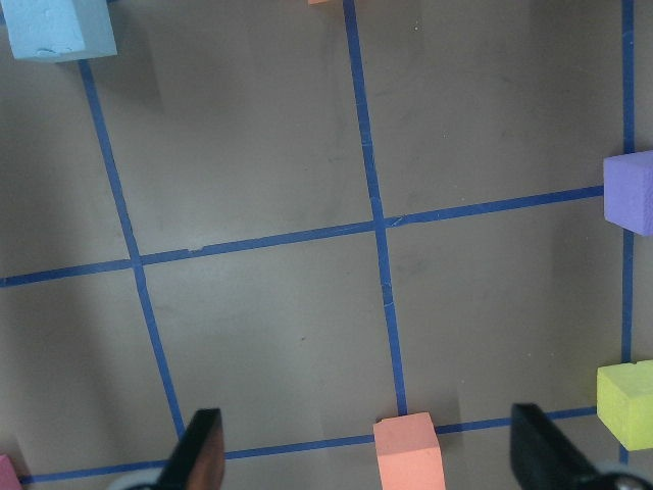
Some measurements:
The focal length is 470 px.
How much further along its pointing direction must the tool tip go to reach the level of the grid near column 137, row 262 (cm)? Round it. approx. 32 cm
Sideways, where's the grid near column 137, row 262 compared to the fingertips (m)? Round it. 0.20 m left
